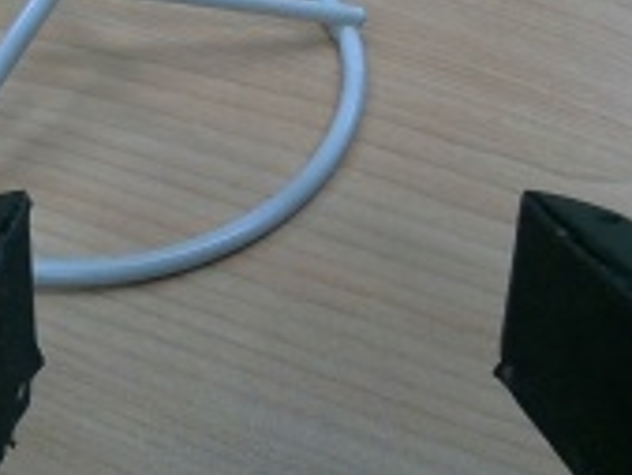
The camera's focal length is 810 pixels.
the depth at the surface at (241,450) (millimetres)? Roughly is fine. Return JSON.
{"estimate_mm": 142}
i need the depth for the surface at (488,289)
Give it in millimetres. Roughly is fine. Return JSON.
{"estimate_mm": 168}
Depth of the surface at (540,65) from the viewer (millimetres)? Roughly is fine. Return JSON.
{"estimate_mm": 209}
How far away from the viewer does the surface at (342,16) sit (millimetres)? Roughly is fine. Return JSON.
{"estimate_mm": 203}
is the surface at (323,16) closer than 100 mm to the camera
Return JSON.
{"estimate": false}
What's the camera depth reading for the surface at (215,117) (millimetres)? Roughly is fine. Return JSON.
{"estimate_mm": 186}
